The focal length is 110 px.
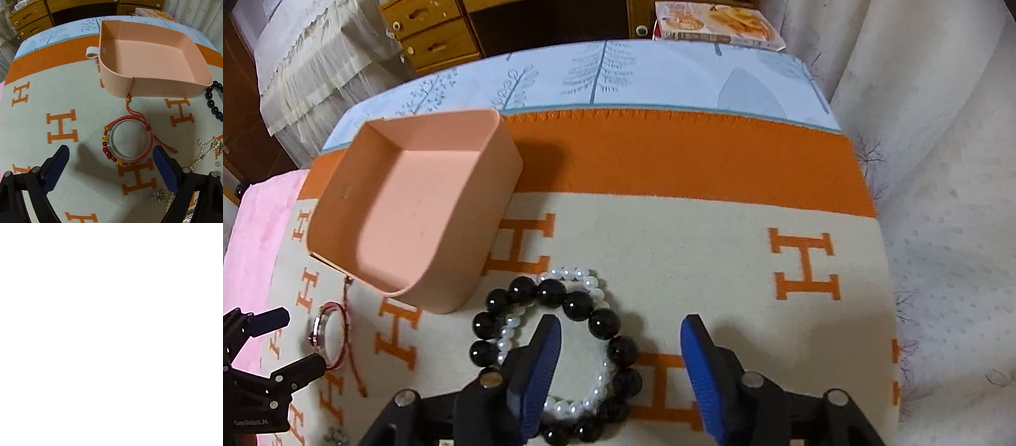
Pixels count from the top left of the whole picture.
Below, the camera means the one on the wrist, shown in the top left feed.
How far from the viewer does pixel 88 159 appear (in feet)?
0.418

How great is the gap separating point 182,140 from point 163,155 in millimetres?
74

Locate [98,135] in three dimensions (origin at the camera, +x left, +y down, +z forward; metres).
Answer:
(0.016, 0.030, 0.137)

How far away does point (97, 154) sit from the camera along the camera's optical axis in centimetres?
12.9

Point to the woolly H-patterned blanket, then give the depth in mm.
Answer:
(37, 105), 148 mm

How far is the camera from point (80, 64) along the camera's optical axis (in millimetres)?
171

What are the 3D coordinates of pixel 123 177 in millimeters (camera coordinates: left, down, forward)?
(-15, 81, 120)

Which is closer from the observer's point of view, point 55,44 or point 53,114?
point 53,114

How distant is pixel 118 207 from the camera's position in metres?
0.107

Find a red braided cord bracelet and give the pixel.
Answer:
[108,147]

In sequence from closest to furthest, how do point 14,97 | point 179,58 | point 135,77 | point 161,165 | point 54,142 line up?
point 161,165, point 135,77, point 54,142, point 14,97, point 179,58

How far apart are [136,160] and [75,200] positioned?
0.322ft

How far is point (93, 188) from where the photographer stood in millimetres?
115

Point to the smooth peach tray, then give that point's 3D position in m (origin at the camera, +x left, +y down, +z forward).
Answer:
(156, 87), at (-0.054, -0.030, 0.127)

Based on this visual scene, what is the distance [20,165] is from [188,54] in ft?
1.192

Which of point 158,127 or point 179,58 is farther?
point 179,58

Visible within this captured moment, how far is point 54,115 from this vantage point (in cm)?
14.4

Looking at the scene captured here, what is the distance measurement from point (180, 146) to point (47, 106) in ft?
0.664

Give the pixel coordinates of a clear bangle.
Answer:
(129, 141)

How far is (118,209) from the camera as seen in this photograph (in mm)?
106

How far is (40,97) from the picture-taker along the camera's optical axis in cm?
15.3
